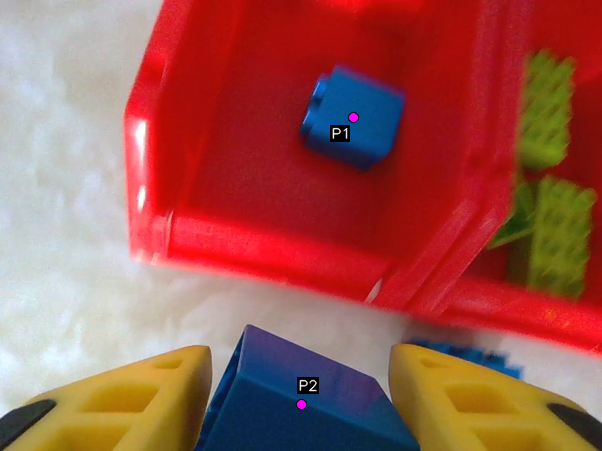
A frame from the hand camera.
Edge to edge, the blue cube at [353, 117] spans 0.045 m.
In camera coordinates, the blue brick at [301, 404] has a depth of 0.066 m.
